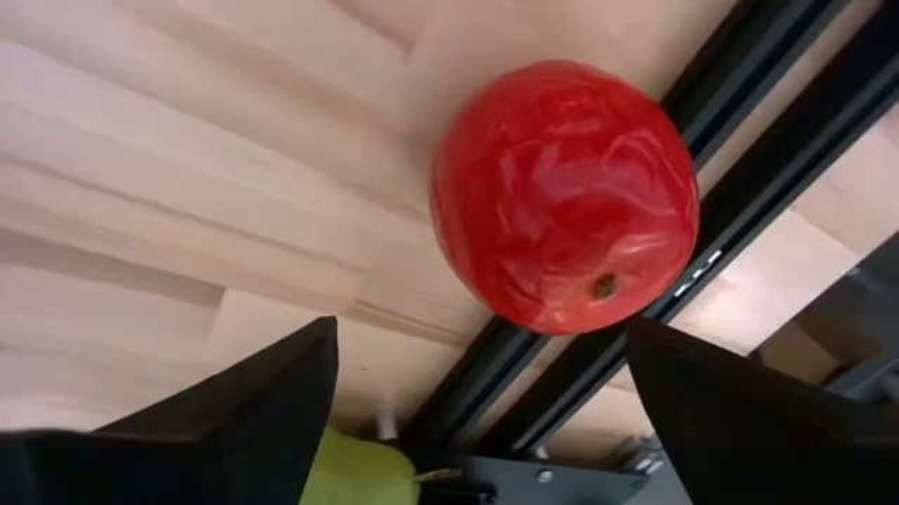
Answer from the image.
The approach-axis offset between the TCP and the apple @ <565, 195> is 1.2cm.
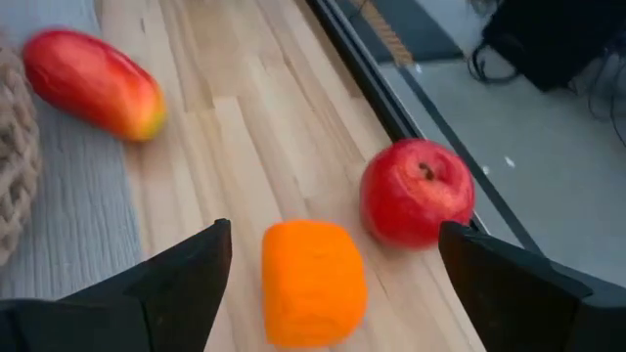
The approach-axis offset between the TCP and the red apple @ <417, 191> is 9.1cm.
